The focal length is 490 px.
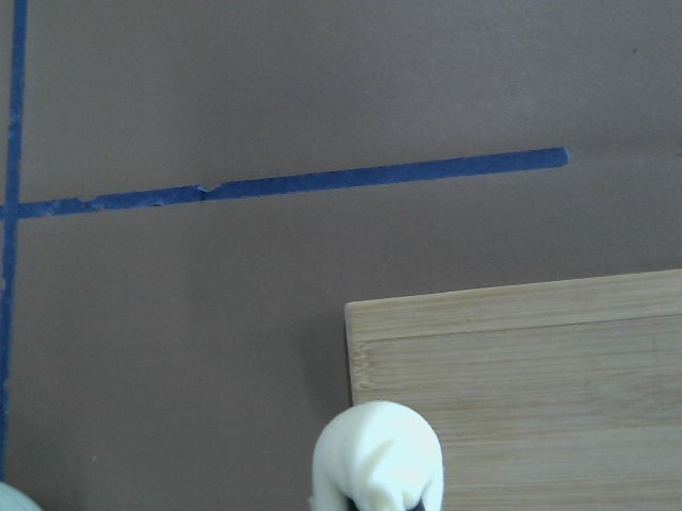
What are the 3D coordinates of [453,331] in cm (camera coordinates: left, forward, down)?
(-5.2, 23.3, 3.7)

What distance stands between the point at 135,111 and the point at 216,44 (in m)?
0.064

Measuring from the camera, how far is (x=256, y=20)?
29.4cm

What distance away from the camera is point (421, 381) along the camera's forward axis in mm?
232

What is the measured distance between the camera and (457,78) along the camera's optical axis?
10.52 inches

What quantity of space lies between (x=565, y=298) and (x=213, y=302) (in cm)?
18.1

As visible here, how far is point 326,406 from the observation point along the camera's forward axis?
0.255 meters

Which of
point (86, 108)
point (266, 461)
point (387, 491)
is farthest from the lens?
point (86, 108)

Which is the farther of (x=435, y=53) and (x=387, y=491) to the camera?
(x=435, y=53)

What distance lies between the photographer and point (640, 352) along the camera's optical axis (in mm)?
217

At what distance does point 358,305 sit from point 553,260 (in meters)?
0.100

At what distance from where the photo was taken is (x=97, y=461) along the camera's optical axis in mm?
273

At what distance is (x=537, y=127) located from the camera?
0.256 m

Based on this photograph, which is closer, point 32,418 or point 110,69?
point 32,418

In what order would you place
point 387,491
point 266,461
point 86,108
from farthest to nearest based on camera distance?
point 86,108 → point 266,461 → point 387,491

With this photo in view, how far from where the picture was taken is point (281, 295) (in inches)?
10.55

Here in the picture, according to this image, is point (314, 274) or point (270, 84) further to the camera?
point (270, 84)

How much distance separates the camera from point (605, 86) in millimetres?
253

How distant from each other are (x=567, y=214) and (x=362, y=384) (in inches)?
5.23

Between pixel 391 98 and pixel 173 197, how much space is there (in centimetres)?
13.7

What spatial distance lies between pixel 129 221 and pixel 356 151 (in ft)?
0.458

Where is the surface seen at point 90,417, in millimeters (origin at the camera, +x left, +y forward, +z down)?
(142, 278, 93)

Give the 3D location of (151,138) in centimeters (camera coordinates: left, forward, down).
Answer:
(11.4, 29.5, -6.9)
